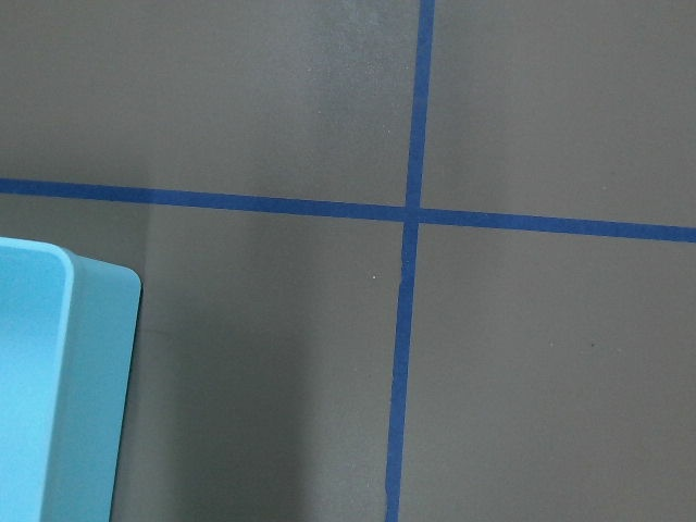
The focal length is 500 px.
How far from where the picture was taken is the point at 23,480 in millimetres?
327

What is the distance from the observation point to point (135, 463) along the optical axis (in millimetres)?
332

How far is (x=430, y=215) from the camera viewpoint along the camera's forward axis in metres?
0.340

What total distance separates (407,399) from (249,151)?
0.198 m

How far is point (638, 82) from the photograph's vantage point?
0.344 meters

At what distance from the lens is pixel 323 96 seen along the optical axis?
1.127 feet

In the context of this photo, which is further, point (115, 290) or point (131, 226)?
point (131, 226)

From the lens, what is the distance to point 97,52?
0.345 metres

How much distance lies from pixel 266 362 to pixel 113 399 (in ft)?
0.314

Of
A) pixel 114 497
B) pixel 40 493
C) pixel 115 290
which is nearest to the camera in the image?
pixel 40 493

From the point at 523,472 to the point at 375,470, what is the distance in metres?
0.098

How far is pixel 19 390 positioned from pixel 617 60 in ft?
1.515

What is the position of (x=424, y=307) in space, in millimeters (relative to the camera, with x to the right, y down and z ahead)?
(51, 32, 337)

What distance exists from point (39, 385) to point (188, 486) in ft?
0.391

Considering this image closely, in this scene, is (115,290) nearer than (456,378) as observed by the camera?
Yes

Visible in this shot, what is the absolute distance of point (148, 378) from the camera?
1.099ft

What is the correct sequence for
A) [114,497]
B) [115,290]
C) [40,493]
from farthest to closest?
[114,497] > [115,290] > [40,493]

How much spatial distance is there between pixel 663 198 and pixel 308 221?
24.2 cm

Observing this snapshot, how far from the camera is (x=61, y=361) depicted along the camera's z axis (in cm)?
23.4

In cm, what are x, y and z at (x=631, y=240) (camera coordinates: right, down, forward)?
(19.1, -1.2, 33.9)

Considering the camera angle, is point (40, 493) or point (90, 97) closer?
point (40, 493)

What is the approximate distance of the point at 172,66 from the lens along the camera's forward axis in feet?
1.130

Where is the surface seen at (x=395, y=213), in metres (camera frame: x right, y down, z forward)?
(0.032, -0.031, 0.340)
